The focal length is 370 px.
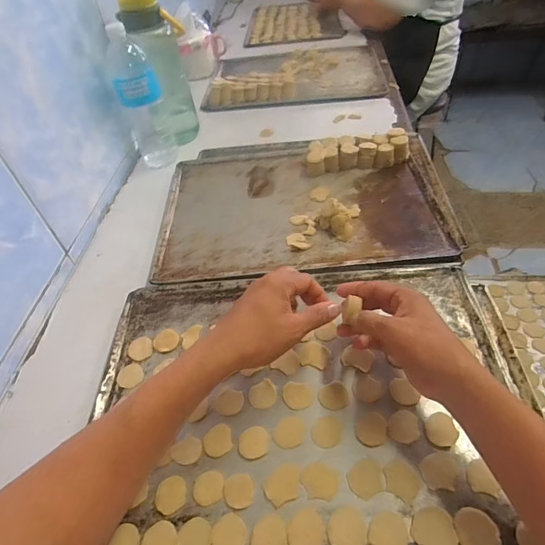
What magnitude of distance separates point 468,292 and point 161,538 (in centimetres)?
43.4

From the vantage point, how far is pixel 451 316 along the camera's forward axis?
46.0 centimetres

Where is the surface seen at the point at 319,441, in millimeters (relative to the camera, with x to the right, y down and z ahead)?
(49, 174, 384)

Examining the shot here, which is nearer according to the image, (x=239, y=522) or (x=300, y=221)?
(x=239, y=522)

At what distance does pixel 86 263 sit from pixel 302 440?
17.94 inches

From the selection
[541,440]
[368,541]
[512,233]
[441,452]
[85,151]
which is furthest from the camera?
[512,233]

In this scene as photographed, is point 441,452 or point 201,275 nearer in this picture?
point 441,452

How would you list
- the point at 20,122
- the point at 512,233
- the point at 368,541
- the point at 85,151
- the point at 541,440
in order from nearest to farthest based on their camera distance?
the point at 541,440 → the point at 368,541 → the point at 20,122 → the point at 85,151 → the point at 512,233

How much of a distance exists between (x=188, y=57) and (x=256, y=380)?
99.7 centimetres

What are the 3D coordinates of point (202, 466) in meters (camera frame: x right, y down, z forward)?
(-0.071, 0.196, 0.377)

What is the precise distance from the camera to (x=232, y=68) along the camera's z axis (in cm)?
114.2

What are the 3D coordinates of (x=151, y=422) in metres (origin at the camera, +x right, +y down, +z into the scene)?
(-0.098, 0.121, 0.303)

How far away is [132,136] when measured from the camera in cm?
83.6

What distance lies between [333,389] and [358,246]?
23.2 centimetres

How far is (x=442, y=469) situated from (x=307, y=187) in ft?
1.607

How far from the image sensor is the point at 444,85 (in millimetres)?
1365

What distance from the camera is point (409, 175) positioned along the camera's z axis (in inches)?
26.37

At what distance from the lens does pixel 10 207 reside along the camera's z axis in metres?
0.494

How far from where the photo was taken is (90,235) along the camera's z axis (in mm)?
668

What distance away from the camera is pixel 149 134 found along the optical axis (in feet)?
2.947

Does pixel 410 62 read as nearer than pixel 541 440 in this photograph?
No

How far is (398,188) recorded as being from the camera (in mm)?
659

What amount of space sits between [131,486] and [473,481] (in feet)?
1.004
